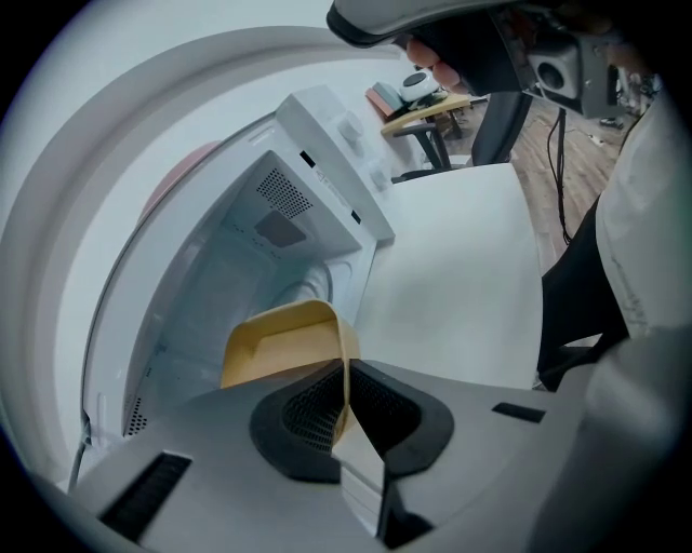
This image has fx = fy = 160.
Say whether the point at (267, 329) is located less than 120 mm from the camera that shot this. no
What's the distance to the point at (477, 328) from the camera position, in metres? 0.143 m
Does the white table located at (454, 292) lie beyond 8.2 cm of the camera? yes
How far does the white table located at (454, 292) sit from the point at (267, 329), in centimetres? 22.5 cm
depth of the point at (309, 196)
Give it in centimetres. 17.8 cm
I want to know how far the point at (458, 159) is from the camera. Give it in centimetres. 119.7 cm
